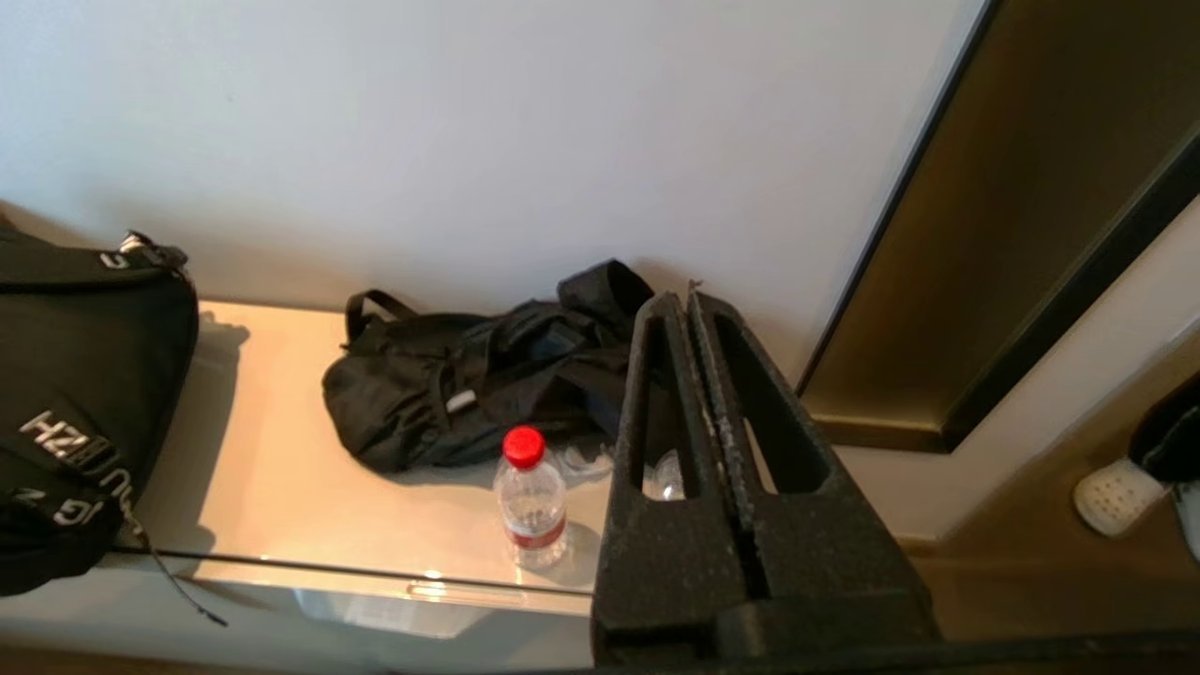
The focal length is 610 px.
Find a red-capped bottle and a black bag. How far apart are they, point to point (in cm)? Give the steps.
Red-capped bottle: at (531, 488), depth ~ 53.6 cm
Black bag: at (97, 306), depth ~ 63.2 cm
Gap in the image plane ~ 49.6 cm
Depth gap = 63.2 - 53.6 = 9.6 cm
Straight-line distance = sqrt(gap in the image plane**2 + depth gap**2) = sqrt(49.6**2 + 9.6**2) = 50.5 cm
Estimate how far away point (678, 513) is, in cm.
8.1
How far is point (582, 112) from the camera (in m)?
0.606
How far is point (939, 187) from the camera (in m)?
0.635
